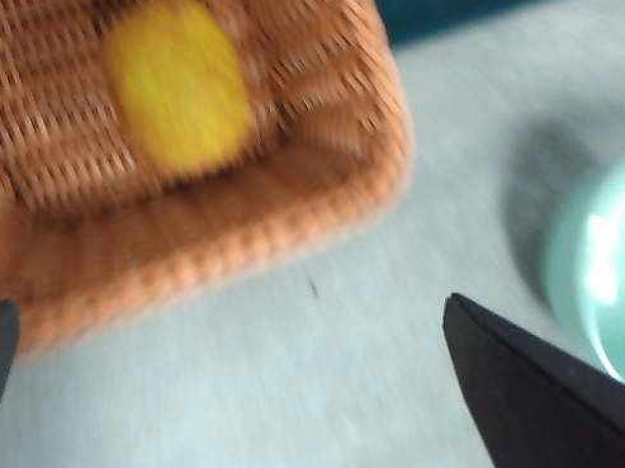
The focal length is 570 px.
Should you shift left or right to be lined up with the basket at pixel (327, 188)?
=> right
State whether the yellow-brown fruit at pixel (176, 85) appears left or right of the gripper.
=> left
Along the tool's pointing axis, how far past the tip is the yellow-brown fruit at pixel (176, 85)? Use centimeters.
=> 11.5
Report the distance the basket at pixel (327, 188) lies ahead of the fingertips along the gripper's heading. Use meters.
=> 0.110
